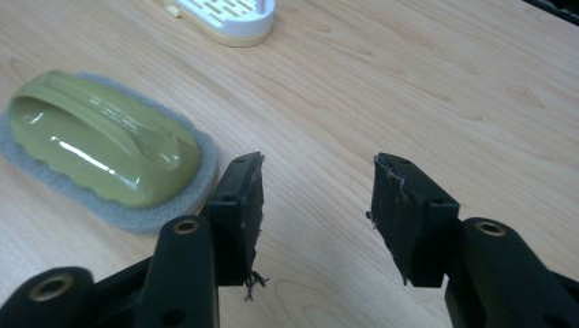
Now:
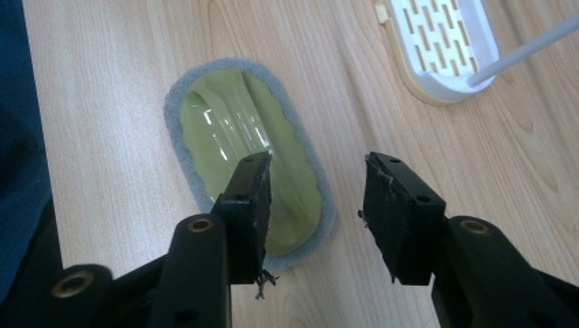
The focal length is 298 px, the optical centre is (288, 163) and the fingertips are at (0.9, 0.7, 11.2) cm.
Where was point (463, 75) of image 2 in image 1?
[252, 7]
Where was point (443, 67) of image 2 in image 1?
[233, 6]
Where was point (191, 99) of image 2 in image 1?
[19, 111]
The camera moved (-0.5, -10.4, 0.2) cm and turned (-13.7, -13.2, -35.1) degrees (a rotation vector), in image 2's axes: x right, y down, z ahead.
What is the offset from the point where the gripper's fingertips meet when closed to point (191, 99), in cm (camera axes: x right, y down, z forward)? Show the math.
Same point in image 1: (19, 111)
Lens distortion: small
Without the rotation = (19, 111) rotated by (13.7, 13.2, 35.1) degrees = (189, -77)
Parallax in y = -77 - 99 = -176 px
Pixels from centre = -77 - 163 = -240 px
Depth = (focal length · move down - pixels from centre · move ahead) / parallax = (298 · (-10.4) - (-240) · 0.2) / (-176) = (-3099.2 - (-48)) / (-176) = -3051.2 / (-176) = 17.3 cm
Right of the camera = (x - centre x) · depth / focal length = (191 - 288) · 17.3 / 298 = -5.6 cm
Down from the camera = (y - centre y) · depth / focal length = (99 - 163) · 17.3 / 298 = -3.7 cm
Offset = (right, down, depth) - fingertips = (-5.6, -3.7, 17.3) - (0.9, 0.7, 11.2) = (-6.5, -4.4, 6.1) cm
Between the fingers? no
